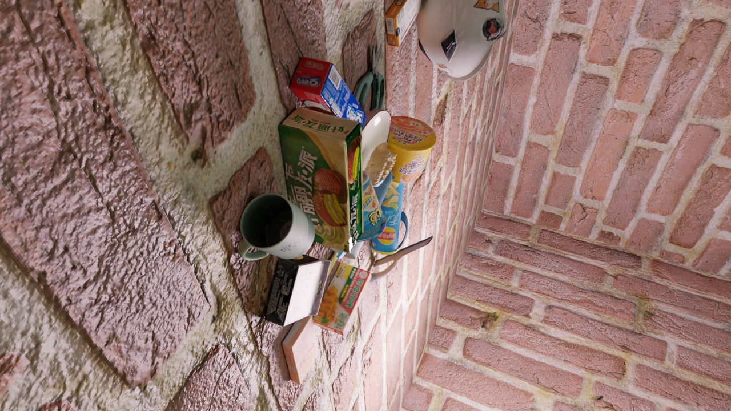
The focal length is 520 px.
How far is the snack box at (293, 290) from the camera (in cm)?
96.0
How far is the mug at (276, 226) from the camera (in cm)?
79.2
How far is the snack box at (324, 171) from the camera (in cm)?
86.1
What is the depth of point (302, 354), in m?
1.087
